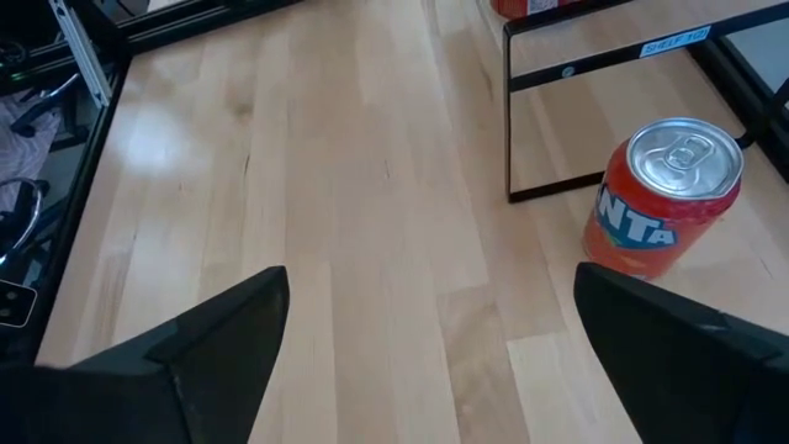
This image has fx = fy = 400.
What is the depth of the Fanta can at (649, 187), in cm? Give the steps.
Physical size ≈ 6.9 cm
Opposite edges: (613, 151), (699, 237)
Size in pixels = sqrt((699 - 613)^2 + (237 - 151)^2) = 122 px
Depth = focal length * physical size / size in pixels = 400 * 6.9 / 122 = 22.6 cm
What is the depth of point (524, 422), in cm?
28.2
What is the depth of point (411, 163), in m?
0.410
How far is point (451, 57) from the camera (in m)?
0.468
